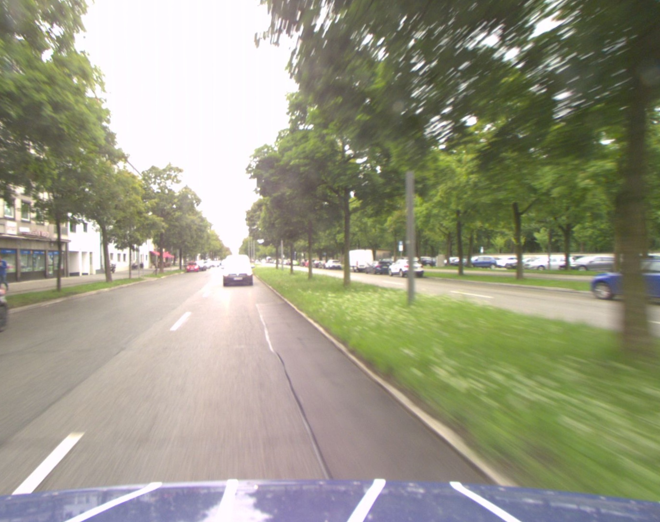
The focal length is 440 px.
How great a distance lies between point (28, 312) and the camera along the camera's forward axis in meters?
13.2

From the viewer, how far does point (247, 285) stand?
25908 millimetres

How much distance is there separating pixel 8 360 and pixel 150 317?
5.37 m

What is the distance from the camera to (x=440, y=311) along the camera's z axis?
11.0m

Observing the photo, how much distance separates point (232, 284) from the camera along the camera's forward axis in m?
26.9

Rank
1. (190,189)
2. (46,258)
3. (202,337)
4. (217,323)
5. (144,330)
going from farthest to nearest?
(190,189) → (46,258) → (217,323) → (144,330) → (202,337)

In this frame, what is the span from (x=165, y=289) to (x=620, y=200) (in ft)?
73.5

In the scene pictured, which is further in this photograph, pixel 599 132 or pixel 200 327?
pixel 200 327

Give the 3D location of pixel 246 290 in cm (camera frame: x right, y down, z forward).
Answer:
(-444, 153, 2185)

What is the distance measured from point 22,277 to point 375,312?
2686 centimetres

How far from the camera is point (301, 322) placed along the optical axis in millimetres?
11117

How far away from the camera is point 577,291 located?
2360cm

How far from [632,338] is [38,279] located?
33149 millimetres

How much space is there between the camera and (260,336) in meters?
9.32

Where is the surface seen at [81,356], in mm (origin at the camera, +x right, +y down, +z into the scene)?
(-4519, 1737, 7098)

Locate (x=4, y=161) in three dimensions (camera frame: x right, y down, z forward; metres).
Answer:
(-11.66, -3.58, 13.45)

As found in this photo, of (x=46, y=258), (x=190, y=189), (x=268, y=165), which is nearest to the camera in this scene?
(x=268, y=165)

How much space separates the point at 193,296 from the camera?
18435 millimetres

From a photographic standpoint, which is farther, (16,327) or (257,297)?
(257,297)

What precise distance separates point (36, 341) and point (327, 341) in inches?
243

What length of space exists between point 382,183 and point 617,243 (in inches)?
392

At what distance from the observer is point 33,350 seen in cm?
742

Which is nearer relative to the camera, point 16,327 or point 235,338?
point 235,338
